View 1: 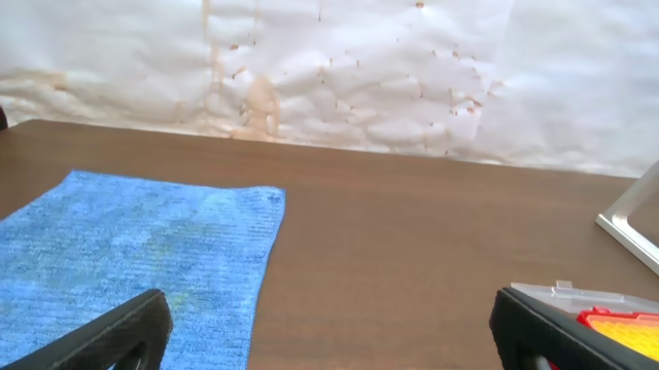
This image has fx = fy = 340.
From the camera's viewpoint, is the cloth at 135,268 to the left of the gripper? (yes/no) yes
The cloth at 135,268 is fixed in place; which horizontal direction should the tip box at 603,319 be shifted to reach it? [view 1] left
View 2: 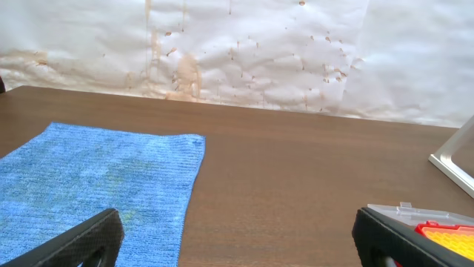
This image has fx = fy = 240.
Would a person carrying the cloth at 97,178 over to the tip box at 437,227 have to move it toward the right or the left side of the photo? right
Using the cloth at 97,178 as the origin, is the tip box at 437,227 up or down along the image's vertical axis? down
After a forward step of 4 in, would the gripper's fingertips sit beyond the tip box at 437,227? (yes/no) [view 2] no
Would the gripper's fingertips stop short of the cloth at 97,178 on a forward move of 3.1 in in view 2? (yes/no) yes
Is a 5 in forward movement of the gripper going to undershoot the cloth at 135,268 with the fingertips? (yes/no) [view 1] yes
